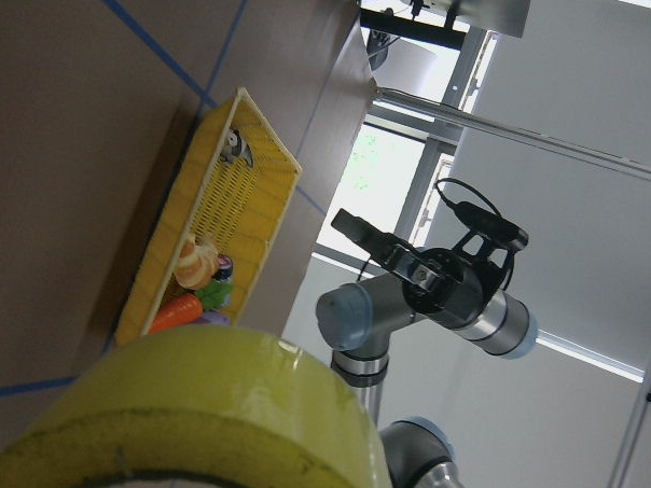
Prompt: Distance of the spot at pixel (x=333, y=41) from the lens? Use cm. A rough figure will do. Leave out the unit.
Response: 102

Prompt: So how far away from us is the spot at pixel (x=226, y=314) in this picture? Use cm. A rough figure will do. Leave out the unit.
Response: 87

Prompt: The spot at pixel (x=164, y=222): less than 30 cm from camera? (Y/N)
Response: N

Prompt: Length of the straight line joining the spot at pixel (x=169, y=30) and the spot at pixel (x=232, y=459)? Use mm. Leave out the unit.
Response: 566

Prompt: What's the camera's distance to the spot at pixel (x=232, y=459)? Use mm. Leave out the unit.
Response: 107

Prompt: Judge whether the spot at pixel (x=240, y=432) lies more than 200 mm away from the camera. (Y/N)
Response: N

